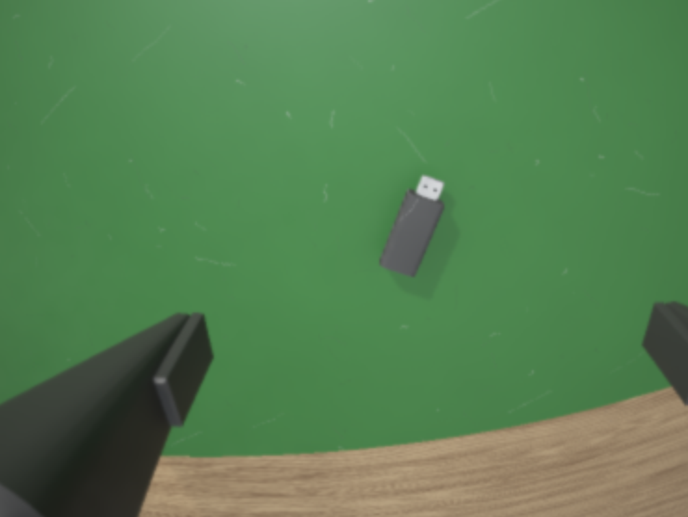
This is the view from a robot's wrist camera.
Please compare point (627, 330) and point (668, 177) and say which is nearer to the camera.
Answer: point (668, 177)
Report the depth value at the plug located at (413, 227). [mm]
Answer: roughly 163 millimeters
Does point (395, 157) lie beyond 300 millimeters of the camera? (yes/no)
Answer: no
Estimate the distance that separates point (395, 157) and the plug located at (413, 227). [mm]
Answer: roughly 25 millimeters
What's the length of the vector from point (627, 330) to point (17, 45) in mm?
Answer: roughly 289 millimeters
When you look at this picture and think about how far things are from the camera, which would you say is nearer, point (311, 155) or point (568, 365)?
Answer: point (311, 155)
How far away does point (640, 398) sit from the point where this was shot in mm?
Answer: roughly 1300 millimeters
